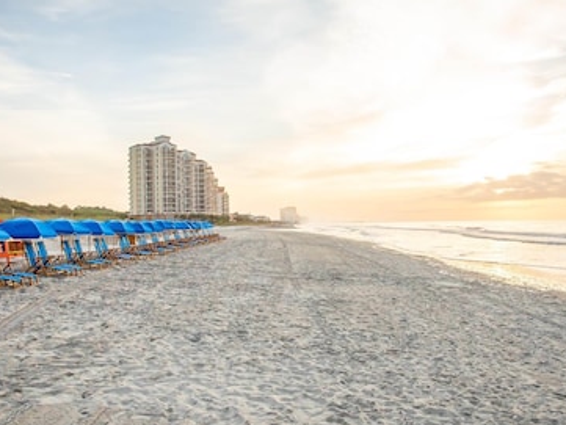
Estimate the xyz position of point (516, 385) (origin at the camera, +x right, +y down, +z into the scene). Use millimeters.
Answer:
(3330, 2486, 5861)

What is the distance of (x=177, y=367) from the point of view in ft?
20.5

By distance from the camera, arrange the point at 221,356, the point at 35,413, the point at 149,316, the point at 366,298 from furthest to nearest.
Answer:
the point at 366,298 > the point at 149,316 > the point at 221,356 > the point at 35,413

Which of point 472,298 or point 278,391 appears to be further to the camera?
point 472,298

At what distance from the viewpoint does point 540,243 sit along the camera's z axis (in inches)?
1661

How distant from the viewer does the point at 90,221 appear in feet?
66.2

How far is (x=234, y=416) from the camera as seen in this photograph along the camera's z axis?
15.6 ft

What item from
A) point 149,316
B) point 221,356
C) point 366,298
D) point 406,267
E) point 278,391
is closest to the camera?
point 278,391

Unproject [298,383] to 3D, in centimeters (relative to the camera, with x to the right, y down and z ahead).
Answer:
(22, 242, 577)

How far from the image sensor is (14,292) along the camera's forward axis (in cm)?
1230

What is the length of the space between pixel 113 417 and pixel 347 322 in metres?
5.78

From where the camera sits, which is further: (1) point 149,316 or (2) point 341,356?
(1) point 149,316

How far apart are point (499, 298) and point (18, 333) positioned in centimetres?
1252

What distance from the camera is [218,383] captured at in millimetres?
5704

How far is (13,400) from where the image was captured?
4.96 m

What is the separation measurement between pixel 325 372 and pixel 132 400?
275cm

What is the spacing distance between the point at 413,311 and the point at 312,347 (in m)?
4.23

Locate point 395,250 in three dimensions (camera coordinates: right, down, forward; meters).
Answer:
(8.74, 3.10, 32.68)

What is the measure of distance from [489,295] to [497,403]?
28.9 ft

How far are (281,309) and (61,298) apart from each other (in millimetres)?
6056

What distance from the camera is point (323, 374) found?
6148mm

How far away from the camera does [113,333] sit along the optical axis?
8023mm
